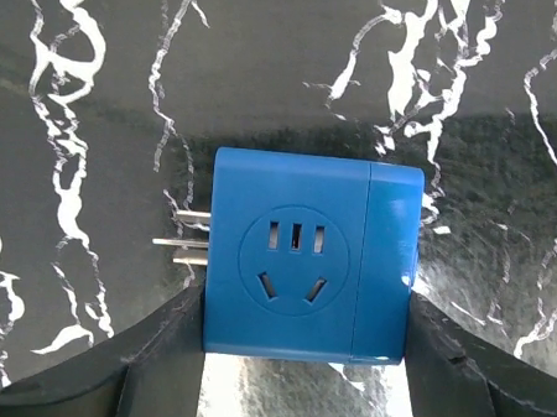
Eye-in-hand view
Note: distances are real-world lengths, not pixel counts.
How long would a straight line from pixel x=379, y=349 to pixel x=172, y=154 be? 0.109 meters
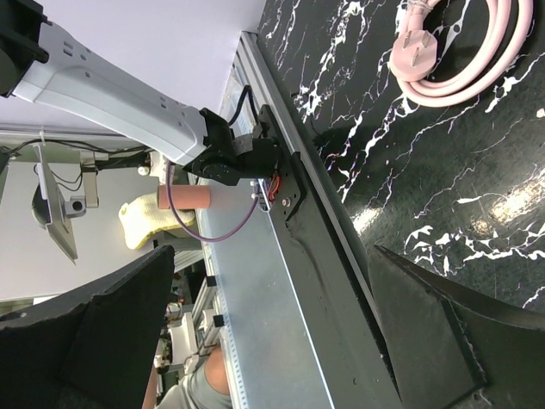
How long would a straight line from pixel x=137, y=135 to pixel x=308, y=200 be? 0.229 meters
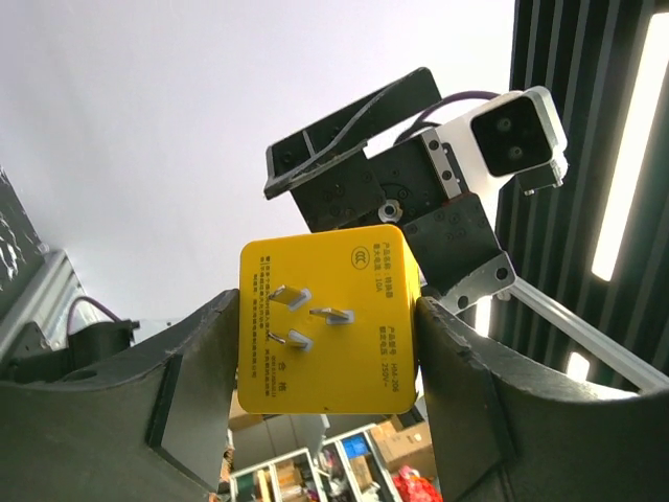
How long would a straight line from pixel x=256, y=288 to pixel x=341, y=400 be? 0.046 meters
